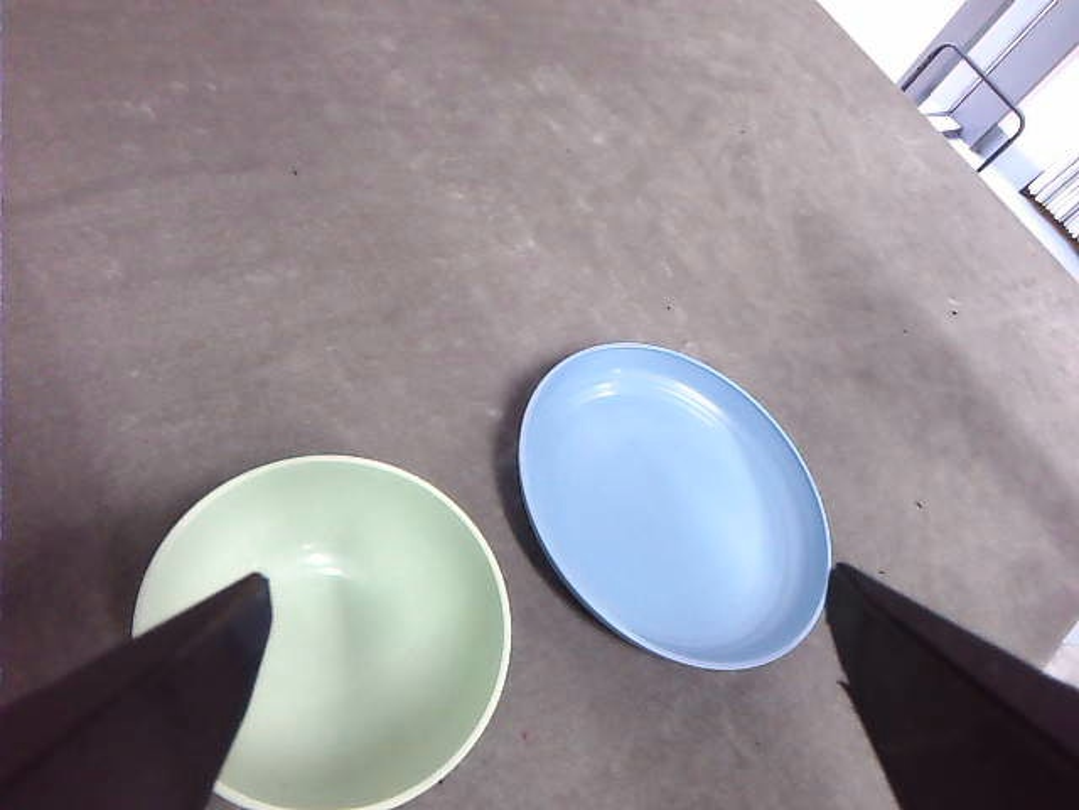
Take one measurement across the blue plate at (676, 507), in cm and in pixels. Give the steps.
Physical size ≈ 19.6 cm
Opposite edges: (545, 377), (804, 636)
Apparent size = √((804 - 545)² + (636 - 377)²) = 366 px
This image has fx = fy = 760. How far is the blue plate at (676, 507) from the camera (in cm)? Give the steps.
Depth = focal length · physical size / apparent size = 760 · 19.6 / 366 = 40.7 cm
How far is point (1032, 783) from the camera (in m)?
0.076
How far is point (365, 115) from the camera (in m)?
0.526
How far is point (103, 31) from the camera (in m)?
0.469
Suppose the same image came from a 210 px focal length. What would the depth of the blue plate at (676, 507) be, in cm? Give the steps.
Depth = focal length · physical size / apparent size = 210 · 19.6 / 366 = 11.2 cm
